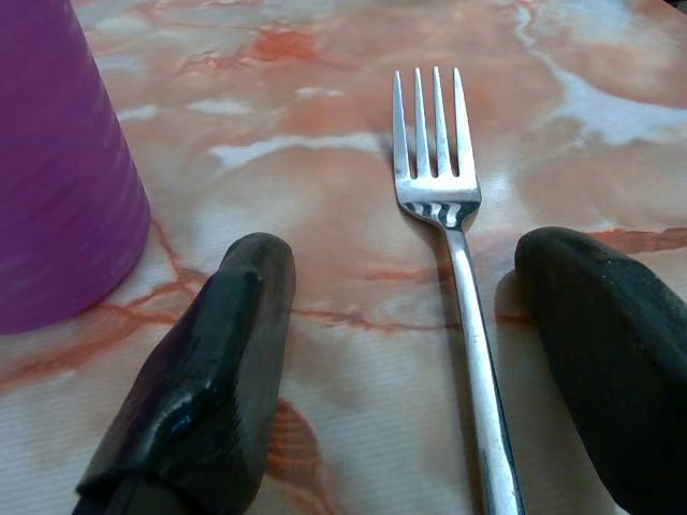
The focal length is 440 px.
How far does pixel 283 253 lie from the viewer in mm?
95

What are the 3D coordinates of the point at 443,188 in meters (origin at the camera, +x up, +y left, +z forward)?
(0.018, -0.029, 0.121)

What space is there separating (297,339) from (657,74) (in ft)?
0.55

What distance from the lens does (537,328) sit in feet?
0.31

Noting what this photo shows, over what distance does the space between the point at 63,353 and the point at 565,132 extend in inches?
6.20

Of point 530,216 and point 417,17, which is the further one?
point 417,17

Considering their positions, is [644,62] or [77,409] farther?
[644,62]

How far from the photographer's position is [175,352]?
0.197 ft

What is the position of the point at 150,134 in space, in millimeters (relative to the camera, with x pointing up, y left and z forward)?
(40, 66, 146)

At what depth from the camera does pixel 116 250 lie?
9.8cm

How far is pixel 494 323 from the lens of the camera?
98mm

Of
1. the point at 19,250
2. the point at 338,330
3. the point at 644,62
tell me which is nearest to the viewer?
the point at 19,250

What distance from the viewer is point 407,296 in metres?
0.10

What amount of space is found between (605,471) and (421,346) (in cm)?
4.0

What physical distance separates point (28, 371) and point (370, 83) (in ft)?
0.45

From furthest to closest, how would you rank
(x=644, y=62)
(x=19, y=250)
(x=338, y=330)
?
1. (x=644, y=62)
2. (x=338, y=330)
3. (x=19, y=250)

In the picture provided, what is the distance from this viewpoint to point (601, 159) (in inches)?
5.21

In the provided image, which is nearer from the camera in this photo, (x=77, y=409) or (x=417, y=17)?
(x=77, y=409)

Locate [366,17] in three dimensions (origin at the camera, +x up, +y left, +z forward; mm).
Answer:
(108, -12, 195)

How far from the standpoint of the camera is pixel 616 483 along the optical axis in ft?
0.21

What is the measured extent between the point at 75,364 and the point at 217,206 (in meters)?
0.05

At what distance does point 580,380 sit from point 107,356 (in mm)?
96

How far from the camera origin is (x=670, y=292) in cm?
6.5
